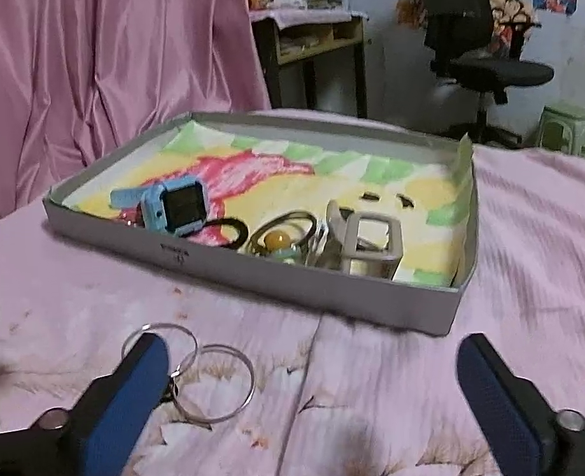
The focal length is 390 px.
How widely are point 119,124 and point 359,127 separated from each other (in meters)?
0.621

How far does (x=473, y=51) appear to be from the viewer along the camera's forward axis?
1.629m

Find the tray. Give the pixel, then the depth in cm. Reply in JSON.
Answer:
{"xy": [306, 286], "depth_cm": 22.7}

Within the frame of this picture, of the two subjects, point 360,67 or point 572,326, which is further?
point 360,67

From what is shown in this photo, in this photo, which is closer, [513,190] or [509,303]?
[509,303]

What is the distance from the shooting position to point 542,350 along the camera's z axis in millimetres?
188

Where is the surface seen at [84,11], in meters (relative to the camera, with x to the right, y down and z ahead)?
(-0.500, -0.531, 0.715)

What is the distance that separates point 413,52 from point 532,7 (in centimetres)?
71.2

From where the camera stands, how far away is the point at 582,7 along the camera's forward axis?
1.302 meters

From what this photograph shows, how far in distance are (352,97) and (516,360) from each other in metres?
2.088

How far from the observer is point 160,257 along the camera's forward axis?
0.266 metres

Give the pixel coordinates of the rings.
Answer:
(217, 381)

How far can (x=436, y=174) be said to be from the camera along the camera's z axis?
1.245ft

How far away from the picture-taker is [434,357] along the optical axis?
0.635 feet

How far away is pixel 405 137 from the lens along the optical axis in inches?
16.15

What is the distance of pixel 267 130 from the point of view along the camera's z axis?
1.524ft

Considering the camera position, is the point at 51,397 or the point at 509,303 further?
the point at 509,303

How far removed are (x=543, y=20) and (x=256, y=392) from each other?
7.055 feet

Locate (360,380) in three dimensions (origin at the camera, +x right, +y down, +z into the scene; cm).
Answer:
(3.2, 6.9, 17.8)
